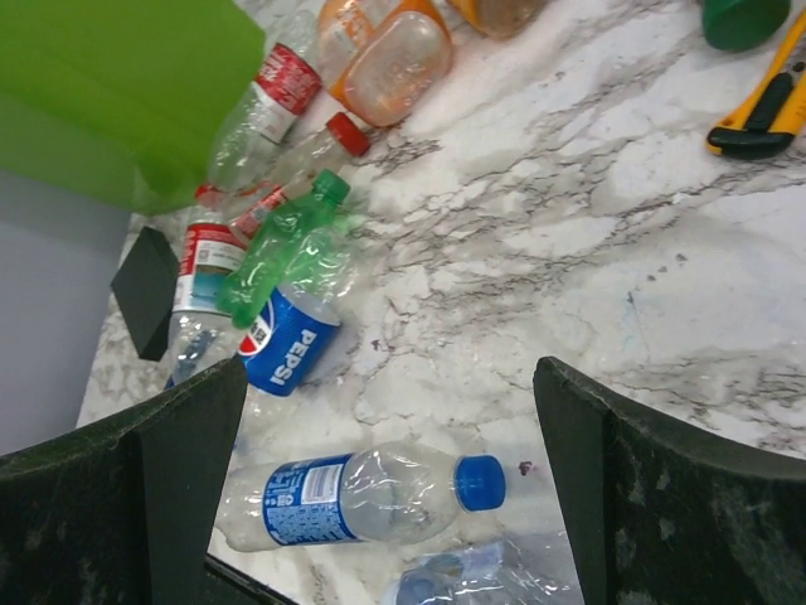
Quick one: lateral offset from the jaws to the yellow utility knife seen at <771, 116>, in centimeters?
Right by 19.7 centimeters.
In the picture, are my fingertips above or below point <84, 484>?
Above.
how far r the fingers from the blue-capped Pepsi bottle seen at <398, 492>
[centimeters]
17.7 centimeters.
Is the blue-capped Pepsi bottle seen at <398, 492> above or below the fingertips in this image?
Below.
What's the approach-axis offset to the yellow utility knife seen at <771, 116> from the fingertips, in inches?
6.2 inches.
